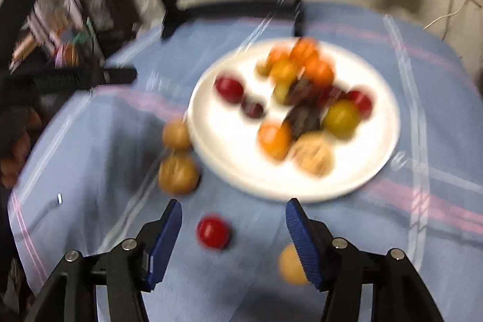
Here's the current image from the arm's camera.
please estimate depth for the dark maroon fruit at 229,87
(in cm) About 25 cm from the camera.
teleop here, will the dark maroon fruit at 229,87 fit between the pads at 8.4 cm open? yes
